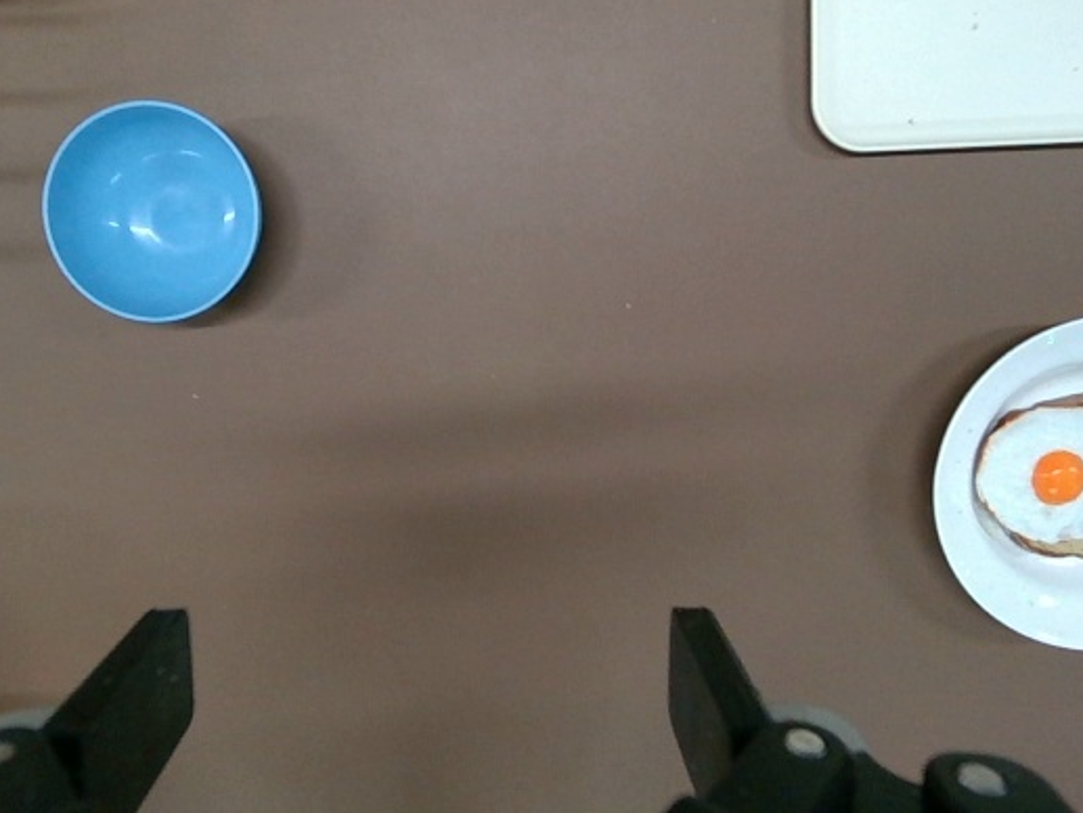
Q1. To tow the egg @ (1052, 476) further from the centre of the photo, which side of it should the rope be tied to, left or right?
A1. right

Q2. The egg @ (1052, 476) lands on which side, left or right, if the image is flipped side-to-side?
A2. left

